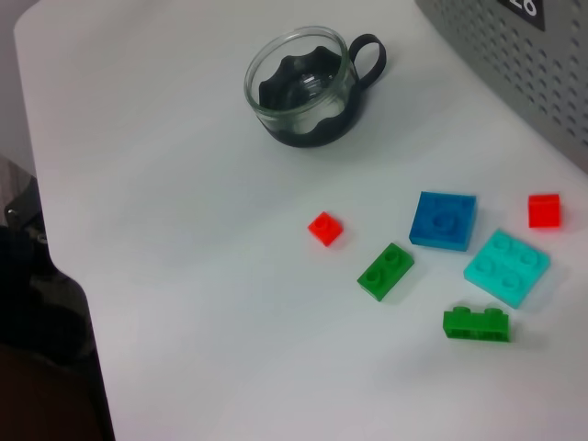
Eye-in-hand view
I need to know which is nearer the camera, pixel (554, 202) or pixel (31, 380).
pixel (554, 202)
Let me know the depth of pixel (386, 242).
338mm
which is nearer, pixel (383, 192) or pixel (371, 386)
pixel (371, 386)
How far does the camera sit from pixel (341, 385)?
308mm
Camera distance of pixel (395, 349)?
306mm
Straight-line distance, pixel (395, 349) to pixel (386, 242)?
66mm
